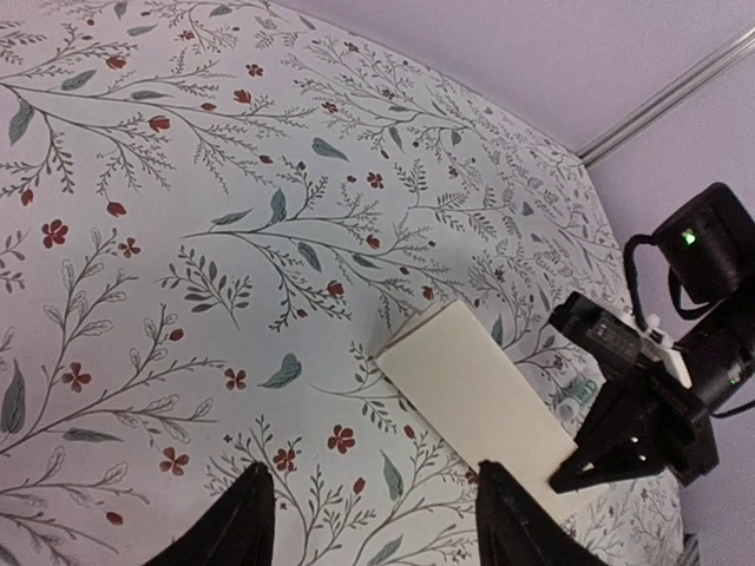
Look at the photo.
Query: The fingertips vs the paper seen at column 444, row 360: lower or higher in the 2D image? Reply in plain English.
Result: In the 2D image, the fingertips appear lower than the paper seen at column 444, row 360.
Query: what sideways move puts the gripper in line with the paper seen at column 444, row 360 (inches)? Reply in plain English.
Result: The side-to-side move that centers the gripper on the paper seen at column 444, row 360 is 1.5 in right.
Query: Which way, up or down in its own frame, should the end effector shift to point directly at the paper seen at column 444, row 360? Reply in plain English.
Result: In the gripper's frame, pointing straight at the paper seen at column 444, row 360 requires the gripper to move down.
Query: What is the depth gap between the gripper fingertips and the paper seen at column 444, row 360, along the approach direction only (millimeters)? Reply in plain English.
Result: Moving straight along its axis, the tool tip reaches the level of the paper seen at column 444, row 360 after 120 mm.
